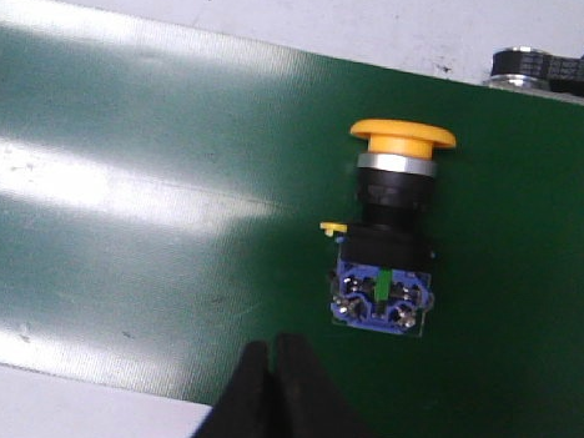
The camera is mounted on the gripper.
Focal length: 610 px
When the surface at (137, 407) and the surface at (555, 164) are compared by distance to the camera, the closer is the surface at (555, 164).
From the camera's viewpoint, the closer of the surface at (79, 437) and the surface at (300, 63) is the surface at (300, 63).
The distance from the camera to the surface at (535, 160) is 24.7 centimetres.
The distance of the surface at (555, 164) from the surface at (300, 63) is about 10.8 centimetres.
